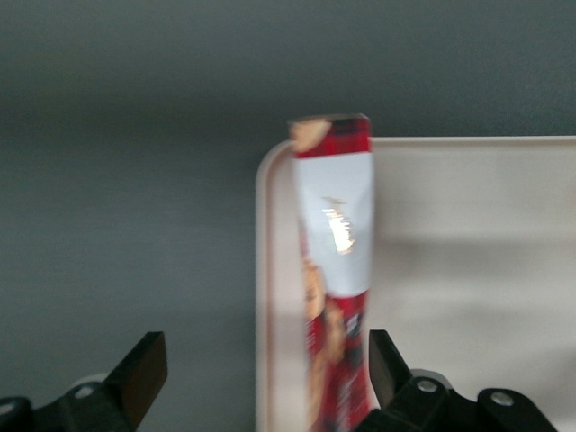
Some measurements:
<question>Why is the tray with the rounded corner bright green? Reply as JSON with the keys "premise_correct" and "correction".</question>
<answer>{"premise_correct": false, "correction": "The tray is not bright green; it is off-white or cream."}</answer>
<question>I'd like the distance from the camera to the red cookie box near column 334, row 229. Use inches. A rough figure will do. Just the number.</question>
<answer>7</answer>
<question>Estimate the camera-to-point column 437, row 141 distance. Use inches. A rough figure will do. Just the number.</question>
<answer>10</answer>
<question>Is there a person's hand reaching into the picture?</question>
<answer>No, there is no person's hand in view.</answer>
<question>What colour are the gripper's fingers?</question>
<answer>Mostly black</answer>
